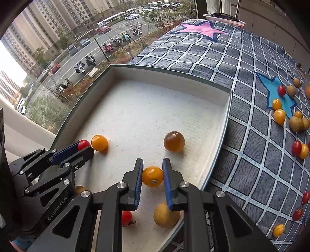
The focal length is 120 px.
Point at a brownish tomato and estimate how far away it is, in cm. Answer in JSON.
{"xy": [174, 143], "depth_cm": 12.0}
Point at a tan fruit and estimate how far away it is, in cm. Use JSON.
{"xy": [165, 214], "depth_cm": 8.8}
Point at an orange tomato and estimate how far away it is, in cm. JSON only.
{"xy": [153, 176], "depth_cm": 10.3}
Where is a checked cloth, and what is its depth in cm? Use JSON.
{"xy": [251, 116], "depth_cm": 12.5}
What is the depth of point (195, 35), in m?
0.243
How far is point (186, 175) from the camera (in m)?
0.120
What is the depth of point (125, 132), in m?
0.158
